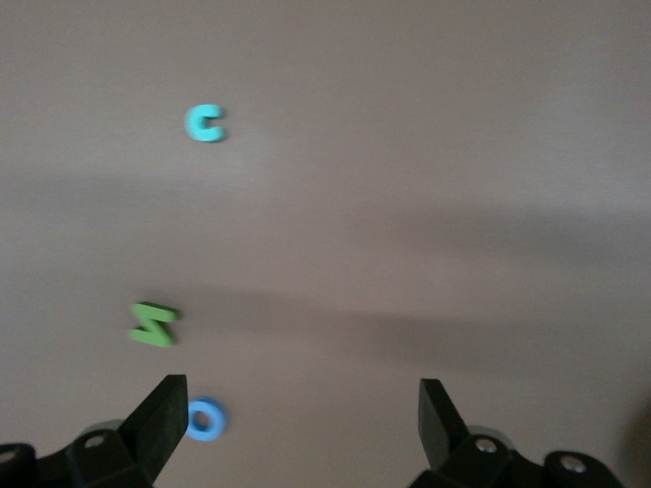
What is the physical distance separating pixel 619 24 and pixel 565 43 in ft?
0.108

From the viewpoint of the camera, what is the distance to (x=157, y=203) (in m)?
0.289

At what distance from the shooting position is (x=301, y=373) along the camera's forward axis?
0.296m

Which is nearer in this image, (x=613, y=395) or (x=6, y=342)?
(x=613, y=395)

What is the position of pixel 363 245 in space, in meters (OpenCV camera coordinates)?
(0.025, -0.002, 0.280)

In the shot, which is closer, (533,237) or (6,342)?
(533,237)

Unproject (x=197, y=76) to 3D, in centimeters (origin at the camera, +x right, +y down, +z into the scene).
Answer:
(-9.2, -12.1, 27.5)

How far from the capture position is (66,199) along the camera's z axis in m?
0.296

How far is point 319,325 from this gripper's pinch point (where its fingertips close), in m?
0.126

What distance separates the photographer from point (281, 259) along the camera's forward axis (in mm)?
286

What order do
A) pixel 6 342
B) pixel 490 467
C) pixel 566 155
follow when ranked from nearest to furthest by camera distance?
pixel 490 467, pixel 566 155, pixel 6 342

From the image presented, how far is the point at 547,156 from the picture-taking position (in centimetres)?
26.1

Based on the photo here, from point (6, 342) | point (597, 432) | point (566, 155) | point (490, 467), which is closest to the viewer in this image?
point (490, 467)

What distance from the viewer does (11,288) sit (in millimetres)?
309

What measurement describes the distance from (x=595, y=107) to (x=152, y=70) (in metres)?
0.302

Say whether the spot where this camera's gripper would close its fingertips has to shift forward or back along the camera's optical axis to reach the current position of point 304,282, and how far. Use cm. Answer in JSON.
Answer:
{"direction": "forward", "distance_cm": 12.3}

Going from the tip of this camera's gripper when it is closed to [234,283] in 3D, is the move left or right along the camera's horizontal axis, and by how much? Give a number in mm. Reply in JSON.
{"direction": "left", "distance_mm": 59}

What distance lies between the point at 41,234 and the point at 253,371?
0.640ft

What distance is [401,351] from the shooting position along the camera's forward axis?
0.941 feet

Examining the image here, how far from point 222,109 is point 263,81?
0.115 feet

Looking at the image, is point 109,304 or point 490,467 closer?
point 490,467

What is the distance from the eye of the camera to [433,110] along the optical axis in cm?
26.4

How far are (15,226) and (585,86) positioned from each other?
42.1cm

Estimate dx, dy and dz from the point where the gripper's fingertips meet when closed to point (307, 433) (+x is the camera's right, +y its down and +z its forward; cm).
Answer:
(-0.6, 8.0, 13.7)

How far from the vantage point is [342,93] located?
26.8 cm

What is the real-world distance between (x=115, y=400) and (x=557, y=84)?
1.305 ft

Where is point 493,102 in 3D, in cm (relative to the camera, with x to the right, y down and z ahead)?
(10.9, -9.7, 25.9)
